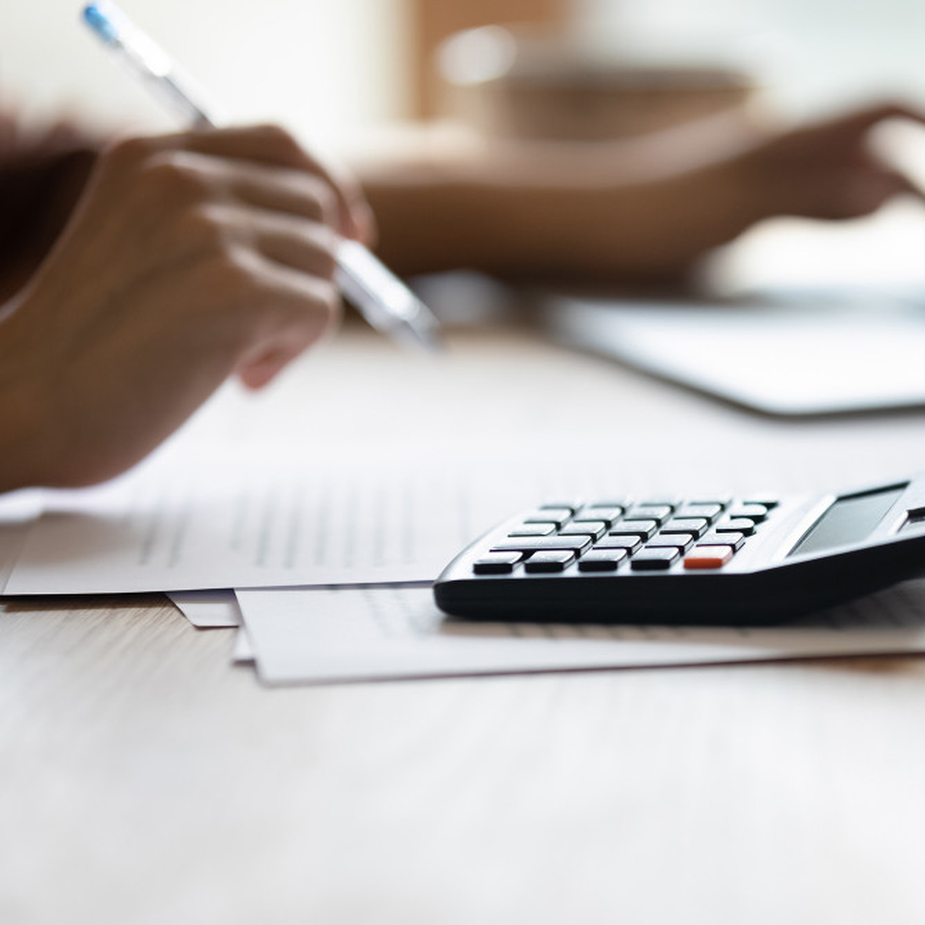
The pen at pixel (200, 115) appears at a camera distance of 59.3 cm.
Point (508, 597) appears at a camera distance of 45.8 cm.
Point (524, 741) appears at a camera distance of 41.9 cm.
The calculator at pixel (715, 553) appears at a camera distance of 46.1 cm.
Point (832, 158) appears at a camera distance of 80.0 cm.
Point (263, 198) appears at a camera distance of 56.6 cm.
